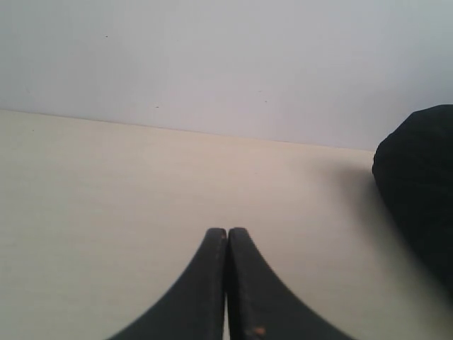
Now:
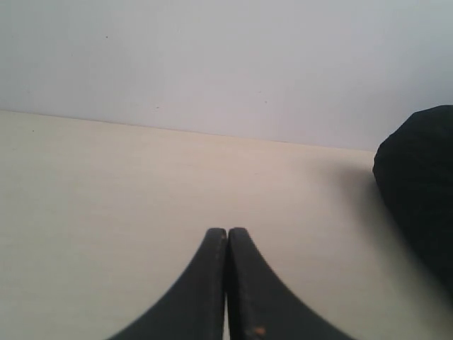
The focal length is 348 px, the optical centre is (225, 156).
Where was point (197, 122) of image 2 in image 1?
[197, 121]
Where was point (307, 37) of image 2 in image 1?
[306, 36]
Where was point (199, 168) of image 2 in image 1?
[199, 167]
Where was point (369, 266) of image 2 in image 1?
[368, 266]
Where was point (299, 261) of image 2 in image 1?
[298, 260]
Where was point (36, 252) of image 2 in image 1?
[36, 252]
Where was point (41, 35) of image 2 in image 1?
[40, 35]
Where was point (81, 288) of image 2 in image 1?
[80, 288]
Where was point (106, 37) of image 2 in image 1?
[106, 36]
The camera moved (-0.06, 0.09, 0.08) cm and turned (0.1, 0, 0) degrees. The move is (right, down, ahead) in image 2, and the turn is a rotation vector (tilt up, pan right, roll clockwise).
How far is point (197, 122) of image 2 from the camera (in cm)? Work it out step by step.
Same point in image 1: (197, 121)
Lens distortion: small
Without the rotation = (197, 121) rotated by (-0.1, 0, 0) degrees = (197, 122)
Disparity in x = 197 - 197 = 0 px, too small to triangulate
Estimated depth ~ 65.8 cm
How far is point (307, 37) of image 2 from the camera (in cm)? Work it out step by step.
Same point in image 1: (306, 36)
Lens distortion: small
Without the rotation = (306, 36) rotated by (-0.1, 0, 0) degrees = (306, 37)
Disparity in x = 306 - 307 = -1 px, too small to triangulate
Estimated depth ~ 57.0 cm
